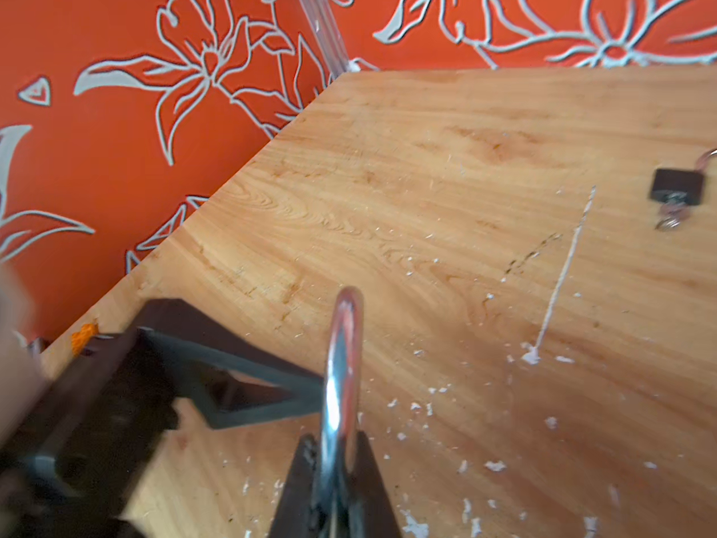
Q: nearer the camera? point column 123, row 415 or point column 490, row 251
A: Point column 123, row 415.
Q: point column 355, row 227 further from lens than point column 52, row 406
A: Yes.
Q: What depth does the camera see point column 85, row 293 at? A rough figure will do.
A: 62 cm.
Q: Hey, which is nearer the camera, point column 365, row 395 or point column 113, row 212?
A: Point column 365, row 395.
